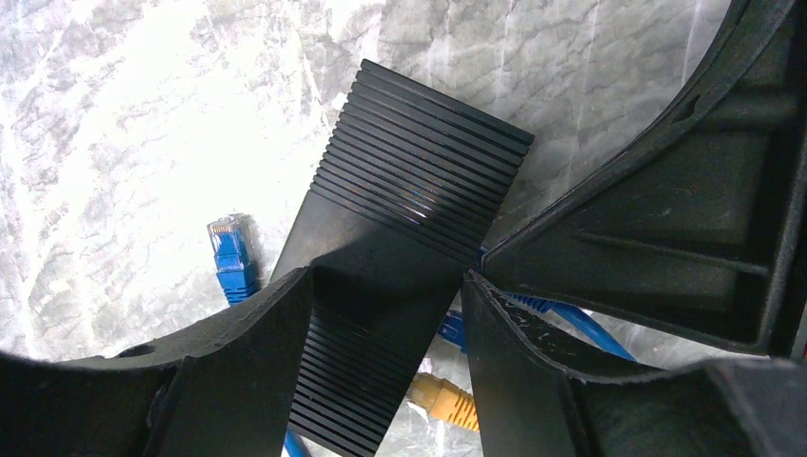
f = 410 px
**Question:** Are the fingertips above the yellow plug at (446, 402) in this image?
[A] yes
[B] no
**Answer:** A

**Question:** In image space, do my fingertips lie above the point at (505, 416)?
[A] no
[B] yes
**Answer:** B

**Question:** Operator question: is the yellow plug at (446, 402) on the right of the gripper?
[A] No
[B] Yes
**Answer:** B

